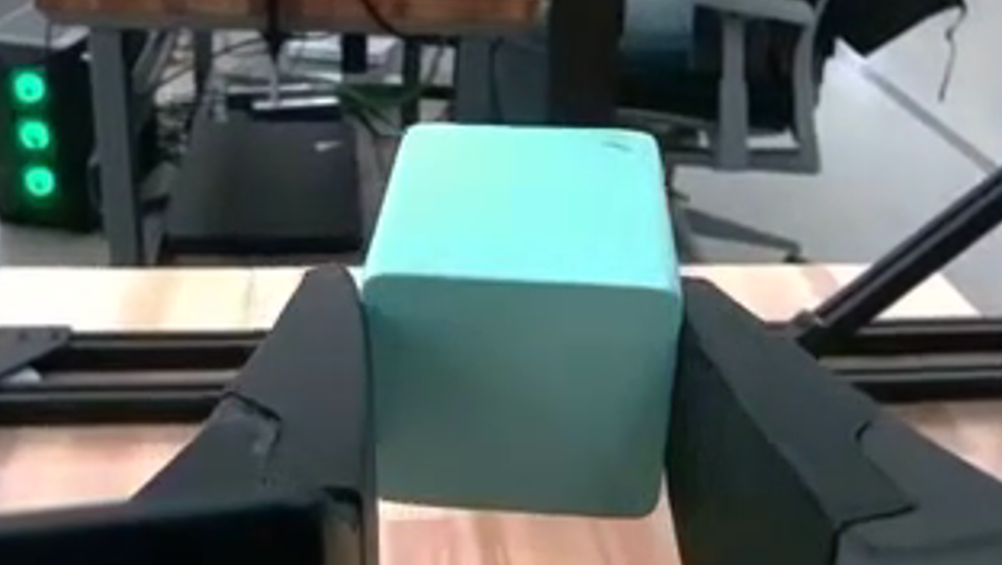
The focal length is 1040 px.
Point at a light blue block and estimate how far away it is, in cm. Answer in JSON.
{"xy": [518, 290], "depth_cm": 9.6}
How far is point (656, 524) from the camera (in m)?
0.595
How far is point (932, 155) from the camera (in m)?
3.183
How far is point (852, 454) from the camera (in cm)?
7.0
